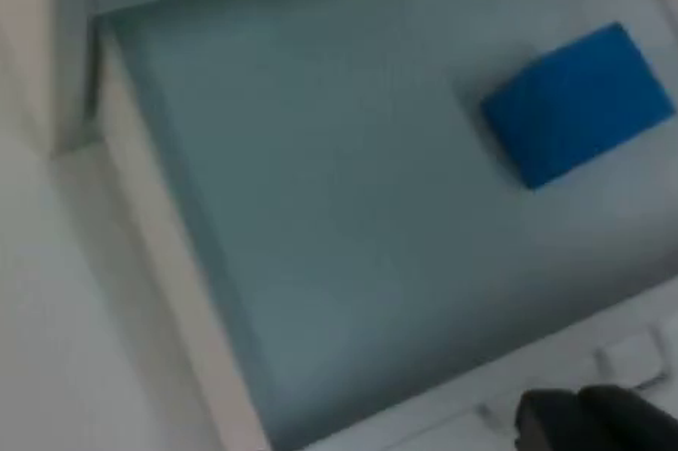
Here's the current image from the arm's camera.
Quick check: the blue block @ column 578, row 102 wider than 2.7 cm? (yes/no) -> Yes
